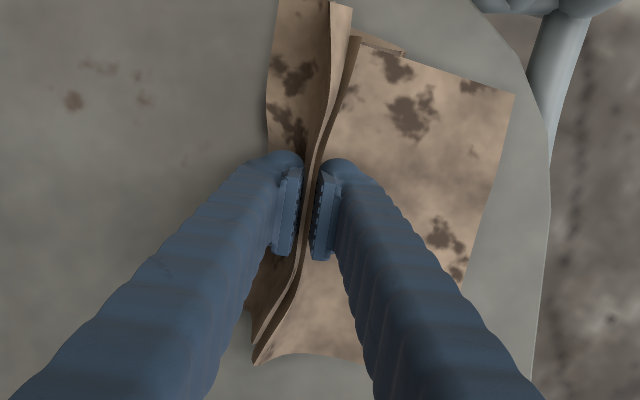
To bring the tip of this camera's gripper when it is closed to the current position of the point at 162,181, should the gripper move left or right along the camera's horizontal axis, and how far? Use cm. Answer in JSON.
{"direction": "left", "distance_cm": 7.9}

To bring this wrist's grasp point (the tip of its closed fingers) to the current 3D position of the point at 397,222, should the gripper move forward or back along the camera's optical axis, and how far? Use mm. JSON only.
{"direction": "back", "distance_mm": 80}

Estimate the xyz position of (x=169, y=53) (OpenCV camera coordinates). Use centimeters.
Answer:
(-7.9, -7.7, 30.8)

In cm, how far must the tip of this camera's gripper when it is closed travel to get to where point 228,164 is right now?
5.1

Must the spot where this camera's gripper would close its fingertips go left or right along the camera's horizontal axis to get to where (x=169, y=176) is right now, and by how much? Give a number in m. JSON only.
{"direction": "left", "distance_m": 0.075}

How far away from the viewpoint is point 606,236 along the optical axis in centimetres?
79.2

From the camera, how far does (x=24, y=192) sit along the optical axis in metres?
0.33

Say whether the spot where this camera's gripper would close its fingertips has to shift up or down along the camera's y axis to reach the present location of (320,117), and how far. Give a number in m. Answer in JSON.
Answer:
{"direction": "up", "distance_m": 0.040}

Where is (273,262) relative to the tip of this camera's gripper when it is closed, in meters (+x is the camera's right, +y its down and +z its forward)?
(-0.018, 0.033, 0.019)

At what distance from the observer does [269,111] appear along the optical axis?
0.30 m

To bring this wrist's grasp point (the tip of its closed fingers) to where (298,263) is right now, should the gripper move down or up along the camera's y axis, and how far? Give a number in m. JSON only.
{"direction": "down", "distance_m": 0.031}

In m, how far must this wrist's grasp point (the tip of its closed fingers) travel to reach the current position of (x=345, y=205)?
0.05

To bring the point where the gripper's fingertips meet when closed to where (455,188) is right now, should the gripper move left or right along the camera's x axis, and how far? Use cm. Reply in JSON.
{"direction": "right", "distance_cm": 8.1}

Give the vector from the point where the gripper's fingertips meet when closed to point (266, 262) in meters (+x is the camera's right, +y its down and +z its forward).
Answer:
(-0.022, 0.033, 0.022)

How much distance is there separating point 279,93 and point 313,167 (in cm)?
4.7

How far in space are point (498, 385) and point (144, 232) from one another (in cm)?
25.6

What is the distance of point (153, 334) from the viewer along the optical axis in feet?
0.36

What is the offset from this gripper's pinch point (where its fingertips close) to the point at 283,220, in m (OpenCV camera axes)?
(-0.010, 0.008, -0.033)

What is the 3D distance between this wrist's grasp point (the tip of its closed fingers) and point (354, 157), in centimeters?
3.7

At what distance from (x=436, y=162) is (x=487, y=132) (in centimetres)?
3.1
